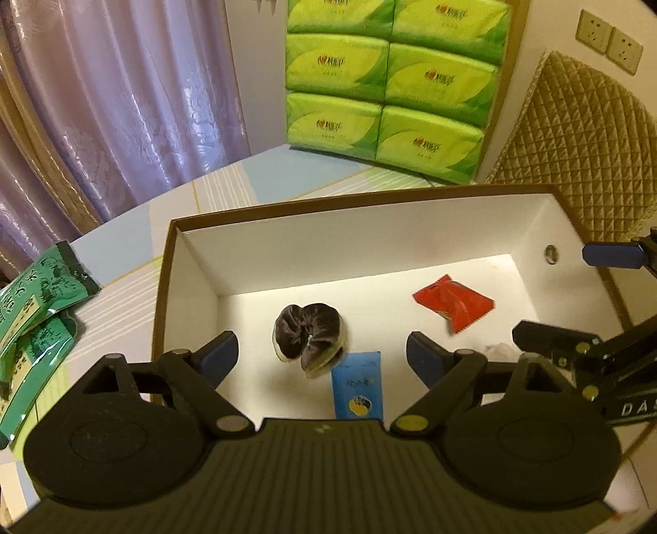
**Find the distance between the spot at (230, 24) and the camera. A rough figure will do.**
77 centimeters.

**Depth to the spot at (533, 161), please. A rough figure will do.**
60 centimeters.

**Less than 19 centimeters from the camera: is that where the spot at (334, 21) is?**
No.

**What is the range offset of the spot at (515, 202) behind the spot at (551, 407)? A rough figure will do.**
18 centimeters.

